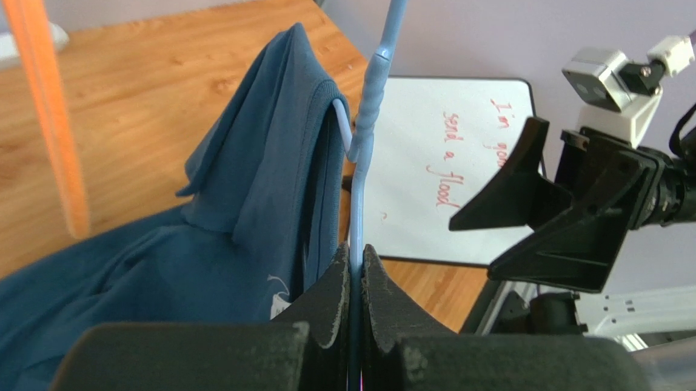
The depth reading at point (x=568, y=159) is 32cm.
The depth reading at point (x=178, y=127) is 56cm.
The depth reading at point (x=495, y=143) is 66cm.
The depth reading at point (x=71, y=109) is 49cm.
